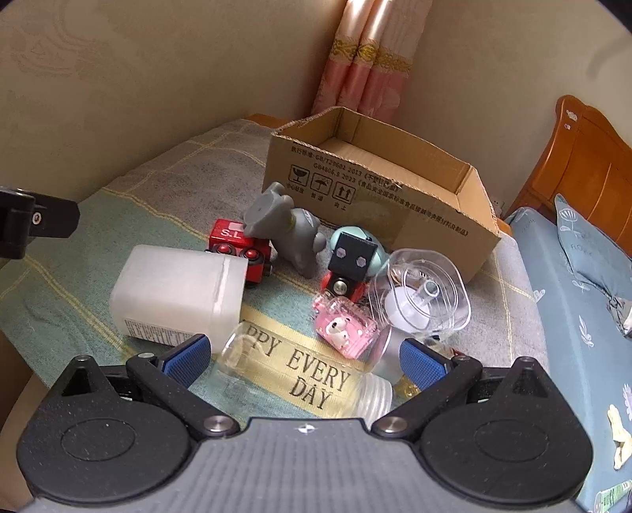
How much distance separates the camera from the open cardboard box at <379, 186>? (in mm) Roughly is fine. Write numbers in words.
Answer:
Two hundred fifty-five millimetres
Tell me if the white plastic jar at <178, 292> is nearer to the camera than 400 millimetres.
Answer:
Yes
Please tell me the depth of the black-headed toy at <352, 261> as seen from the camera. (in mm) Roughly is fine. Write numbers in words.
Answer:
Two hundred two millimetres
How far back from the lens is the grey elephant at <288, 229>? (in mm) Roughly is fine. Write numbers in words.
Answer:
Two hundred twenty-three millimetres
distance camera the pink charm at <344, 328>
(in mm) Roughly is fine. Write numbers in words.
Answer:
One hundred ninety-four millimetres
What's the distance between the open cardboard box at <379, 186> and the grey elephant at <288, 229>? (in mm) Roughly is fine. Write numbers in words.
Answer:
Ninety-seven millimetres
distance camera pixel <117, 221>
(in mm) Roughly is fine. Write numbers in words.
Answer:
Two hundred thirty-eight millimetres
Let me know the depth of pixel <457, 46>. (in mm) Roughly is fine. Write numbers in words.
Answer:
Eight hundred forty-six millimetres
